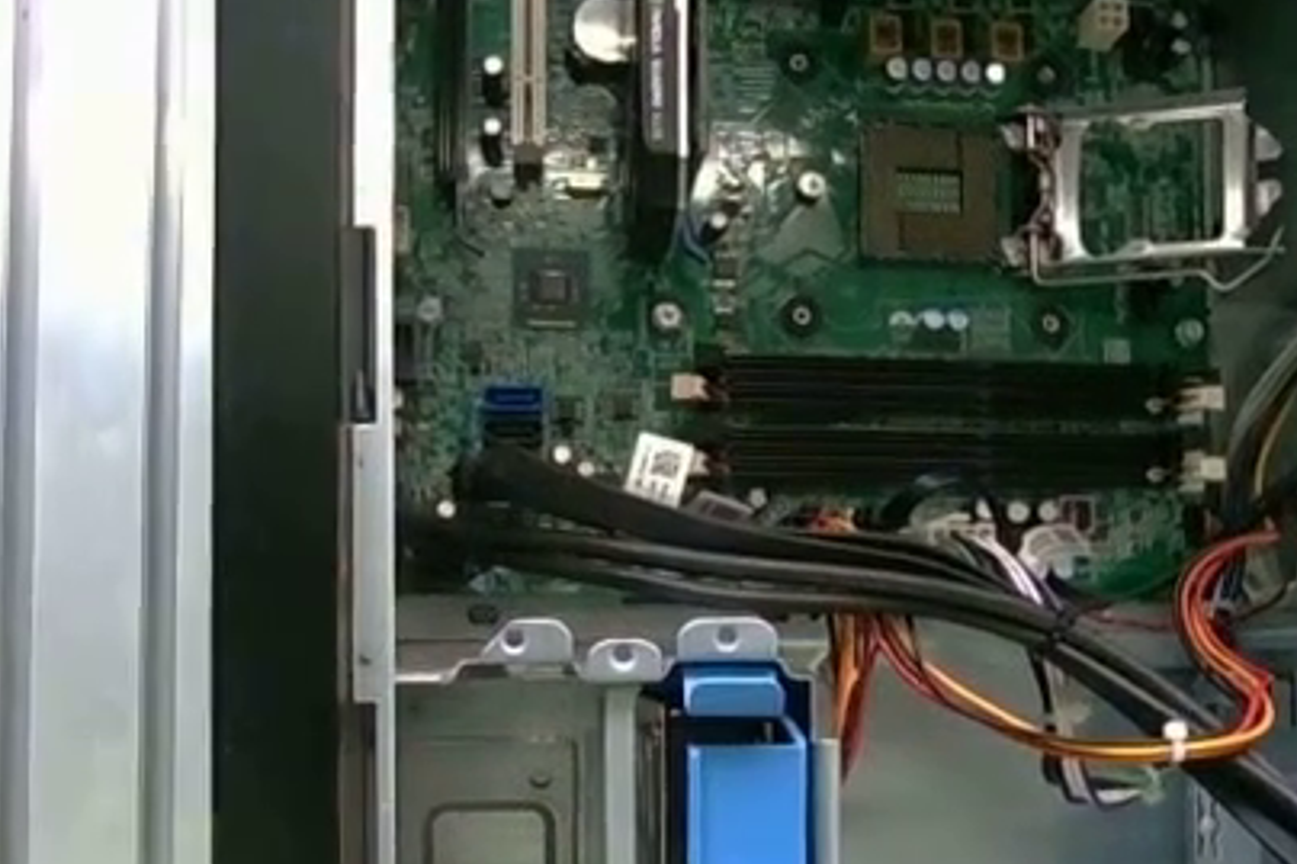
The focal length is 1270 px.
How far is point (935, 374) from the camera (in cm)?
36.5
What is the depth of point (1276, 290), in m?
0.38
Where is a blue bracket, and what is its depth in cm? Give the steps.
Pixel: (743, 785)
Edges: (685, 782), (807, 782)
Size in pixels = 807 - 685 = 122 px
Real size: about 2.1 cm
Distance = focal length * real size / size in pixels = 1270 * 2.1 / 122 = 21.9 cm
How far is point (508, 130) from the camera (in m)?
0.35
